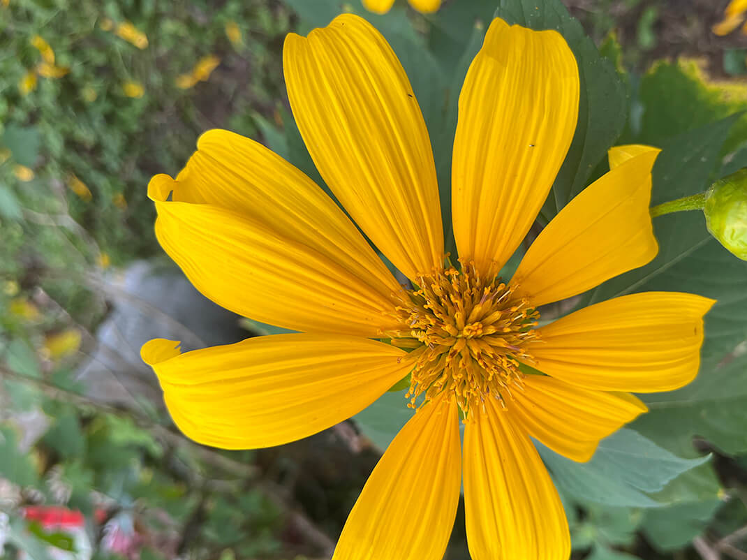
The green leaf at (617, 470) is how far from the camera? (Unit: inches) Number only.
6.5

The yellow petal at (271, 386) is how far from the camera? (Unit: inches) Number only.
5.9

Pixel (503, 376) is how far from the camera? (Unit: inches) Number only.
6.6

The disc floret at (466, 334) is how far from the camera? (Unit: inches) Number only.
6.7

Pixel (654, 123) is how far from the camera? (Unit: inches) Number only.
8.2

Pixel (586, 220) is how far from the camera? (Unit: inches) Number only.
5.8

